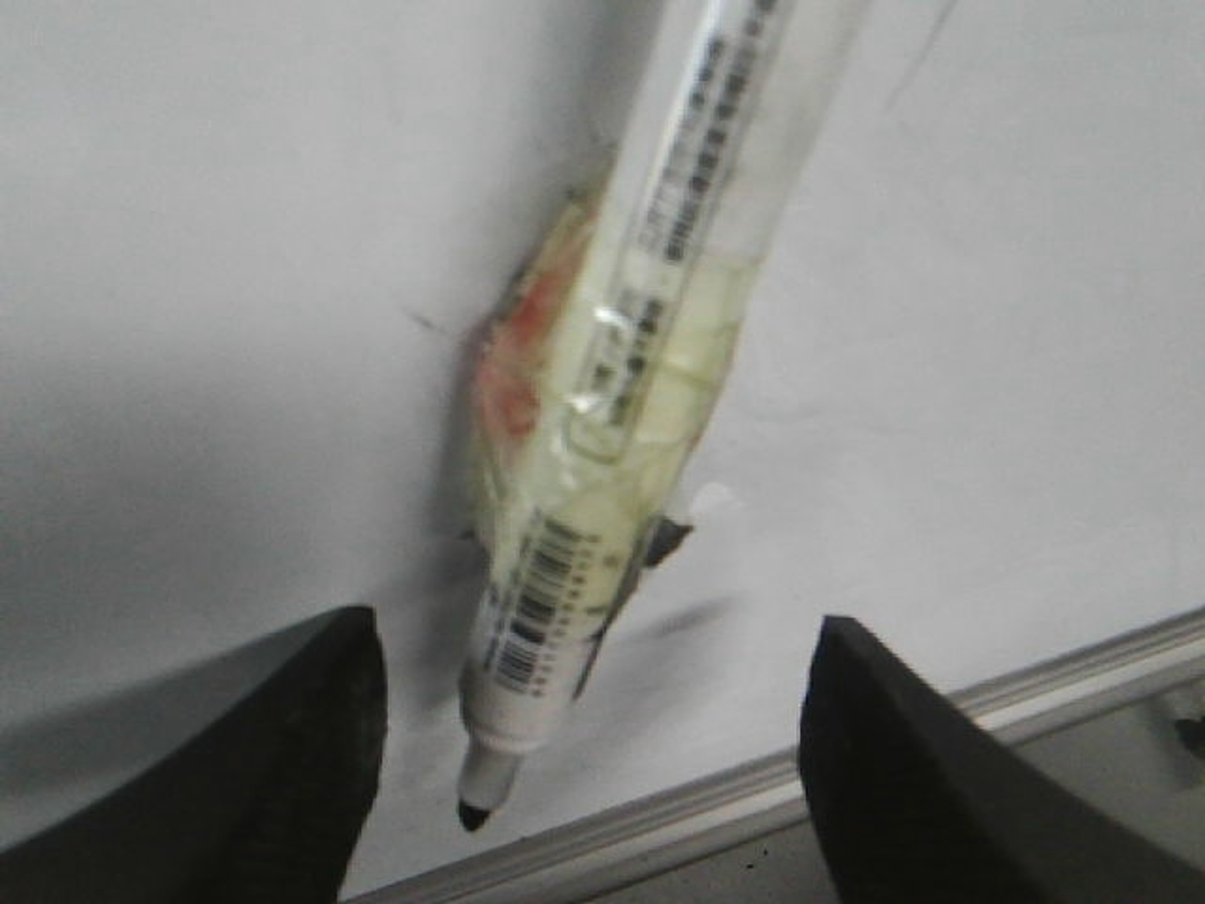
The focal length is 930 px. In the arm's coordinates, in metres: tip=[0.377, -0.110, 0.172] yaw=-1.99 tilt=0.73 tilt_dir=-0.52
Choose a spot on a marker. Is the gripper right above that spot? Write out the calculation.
Marker: pixel (605, 362)
Going straight down, the gripper lands at: (600, 678)
Gap right in the image ≈ -0.004 m
Gap up in the image ≈ 0.024 m
Image right, in the arm's axes = (cos(yaw), sin(yaw)) = (cos(-1.99), sin(-1.99)) = (-0.407, -0.913)
Image up, in the arm's axes = (-sin(yaw), cos(yaw)) = (0.913, -0.407)
Move = gap right * image right + gap up * image up = -0.004 * (-0.407, -0.913) + 0.024 * (0.913, -0.407) = (0.024, -0.006) m
New position = tip + move = (0.377, -0.110) + (0.024, -0.006) = (0.401, -0.116) m
Length of the move = sqrt(0.024^2 + (-0.006)^2) = 0.025 m
Lined up (within 0.02 m)? 0.025 >= 0.02, so no
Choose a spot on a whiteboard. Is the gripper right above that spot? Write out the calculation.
Whiteboard: pixel (273, 206)
Going straight down, the gripper lands at: (600, 678)
Gap right in the image ≈ -0.036 m
Gap up in the image ≈ 0.039 m
Image right, in the arm's axes = (cos(yaw), sin(yaw)) = (cos(-1.99), sin(-1.99)) = (-0.407, -0.913)
Image up, in the arm's axes = (-sin(yaw), cos(yaw)) = (0.913, -0.407)
Move = gap right * image right + gap up * image up = -0.036 * (-0.407, -0.913) + 0.039 * (0.913, -0.407) = (0.050, 0.017) m
New position = tip + move = (0.377, -0.110) + (0.050, 0.017) = (0.427, -0.093) m
Length of the move = sqrt(0.050^2 + 0.017^2) = 0.053 m
Lined up (within 0.02 m)? 0.053 >= 0.02, so no
